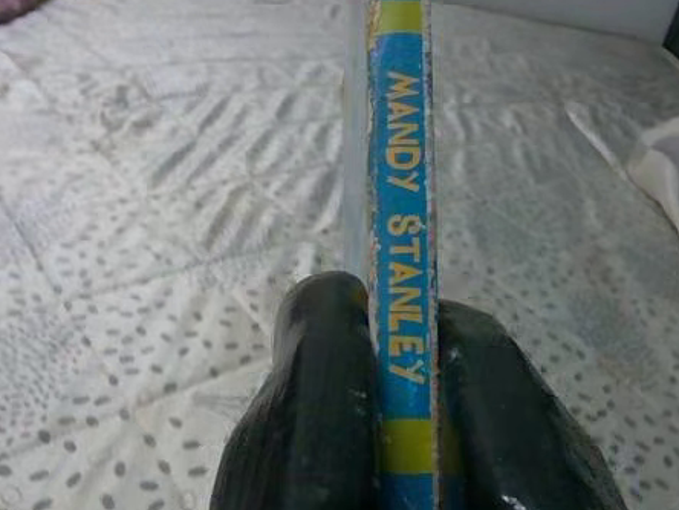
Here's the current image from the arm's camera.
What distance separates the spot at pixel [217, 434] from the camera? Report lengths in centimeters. It's about 33.8 cm away.
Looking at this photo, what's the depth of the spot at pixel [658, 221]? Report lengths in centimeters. About 66.5 cm from the camera.
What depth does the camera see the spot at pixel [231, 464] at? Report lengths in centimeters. Roughly 6.9 cm.
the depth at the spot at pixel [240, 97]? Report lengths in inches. Close to 28.9 in.
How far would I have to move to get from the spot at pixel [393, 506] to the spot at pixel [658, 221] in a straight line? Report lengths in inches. Looks like 27.3 in.
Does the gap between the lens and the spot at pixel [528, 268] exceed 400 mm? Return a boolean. true
